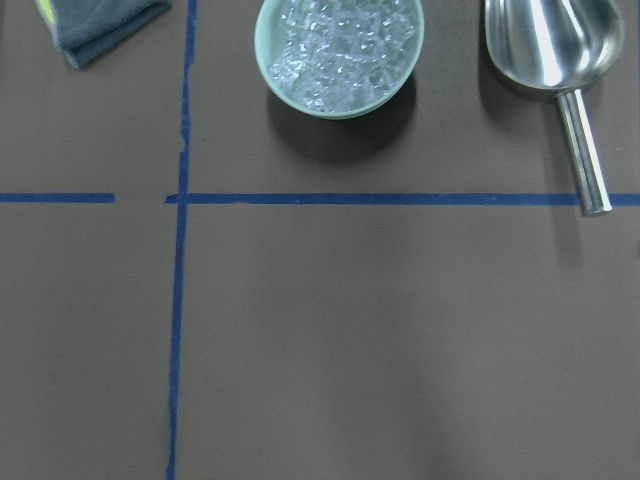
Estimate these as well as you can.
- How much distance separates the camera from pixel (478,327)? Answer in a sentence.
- I'd say 38.6 centimeters.
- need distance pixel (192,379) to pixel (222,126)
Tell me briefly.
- Just about 23.9 centimeters.
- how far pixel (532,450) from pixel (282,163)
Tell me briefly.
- Somewhere around 32.1 centimeters.
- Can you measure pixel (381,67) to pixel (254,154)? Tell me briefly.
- Straight line: 13.8 centimeters.
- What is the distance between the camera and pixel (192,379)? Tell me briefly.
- 42.9 centimeters.
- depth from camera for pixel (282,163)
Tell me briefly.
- Roughly 42.6 centimeters from the viewpoint.
